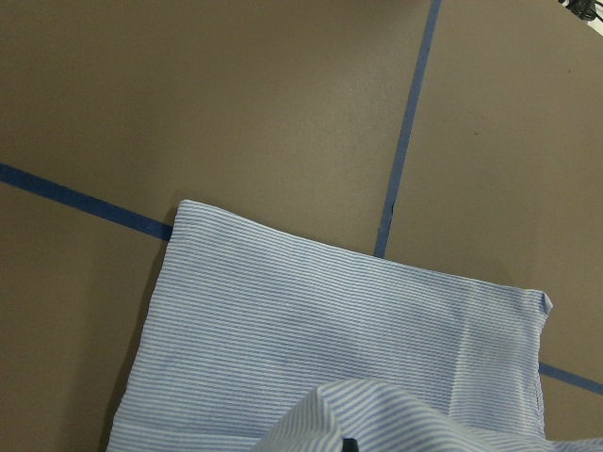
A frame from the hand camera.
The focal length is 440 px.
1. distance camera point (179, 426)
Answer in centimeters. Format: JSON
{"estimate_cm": 25.9}
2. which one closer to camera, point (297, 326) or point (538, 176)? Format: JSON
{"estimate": "point (297, 326)"}
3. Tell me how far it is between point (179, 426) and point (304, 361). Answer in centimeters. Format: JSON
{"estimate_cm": 8.8}
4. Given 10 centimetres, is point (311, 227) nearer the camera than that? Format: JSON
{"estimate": false}
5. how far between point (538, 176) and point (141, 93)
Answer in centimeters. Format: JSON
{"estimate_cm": 37.1}
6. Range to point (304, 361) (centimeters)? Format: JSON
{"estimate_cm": 29.8}
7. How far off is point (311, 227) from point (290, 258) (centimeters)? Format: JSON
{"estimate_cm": 3.1}
